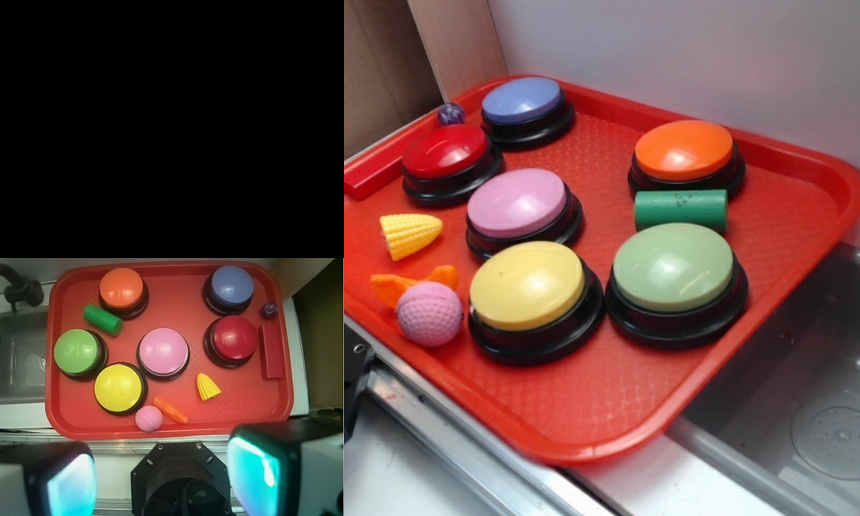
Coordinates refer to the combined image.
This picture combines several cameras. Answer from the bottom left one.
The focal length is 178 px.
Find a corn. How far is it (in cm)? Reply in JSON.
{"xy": [208, 386], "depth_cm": 27.6}
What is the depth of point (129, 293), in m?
0.270
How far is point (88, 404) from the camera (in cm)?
28.7
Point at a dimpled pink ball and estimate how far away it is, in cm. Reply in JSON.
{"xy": [149, 418], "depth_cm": 25.7}
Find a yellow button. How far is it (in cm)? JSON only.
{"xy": [119, 387], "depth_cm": 25.3}
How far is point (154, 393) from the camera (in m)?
0.286
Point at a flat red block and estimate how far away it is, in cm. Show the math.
Pixel: (271, 352)
Edges: (268, 325), (273, 378)
Size in pixels = √((273 − 268)² + (378 − 325)²) = 53 px
Real size ≈ 9.0 cm
Distance = focal length × real size ÷ size in pixels = 178 × 9.0 ÷ 53 = 30.2 cm
